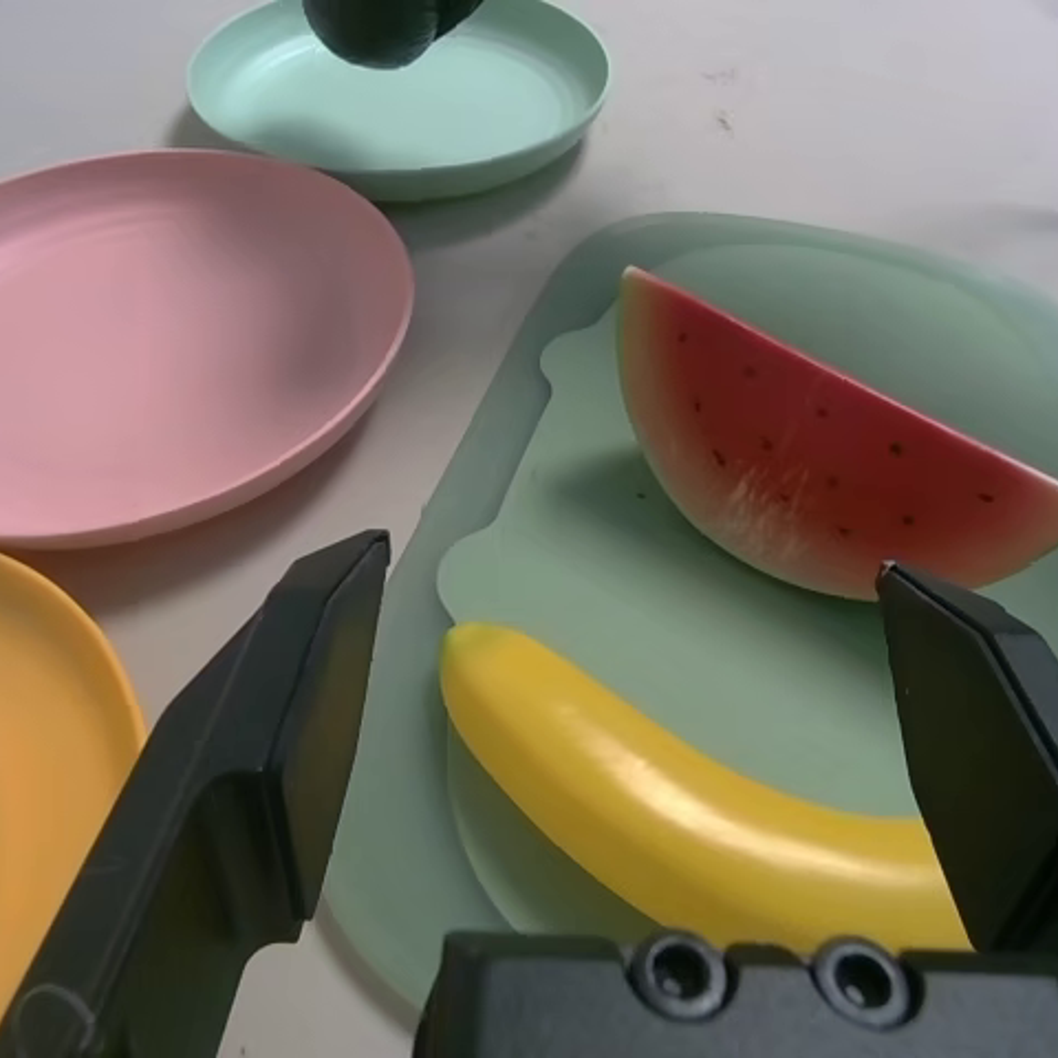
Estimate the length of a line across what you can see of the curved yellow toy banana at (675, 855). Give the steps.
Real size ≈ 3.3 cm
Edge pixels: (648, 914), (719, 765)
Size in the image = √((719 - 648)² + (914 - 765)²) = 165 px
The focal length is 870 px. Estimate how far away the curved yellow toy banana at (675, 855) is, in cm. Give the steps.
Distance from the camera = focal length · real size / size in the image = 870 · 3.3 / 165 = 17.4 cm
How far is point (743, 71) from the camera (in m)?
0.47
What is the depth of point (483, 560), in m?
0.26
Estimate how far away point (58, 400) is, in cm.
28.3
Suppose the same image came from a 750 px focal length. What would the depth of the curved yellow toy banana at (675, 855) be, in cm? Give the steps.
Distance from the camera = focal length · real size / size in the image = 750 · 3.3 / 165 = 15.0 cm
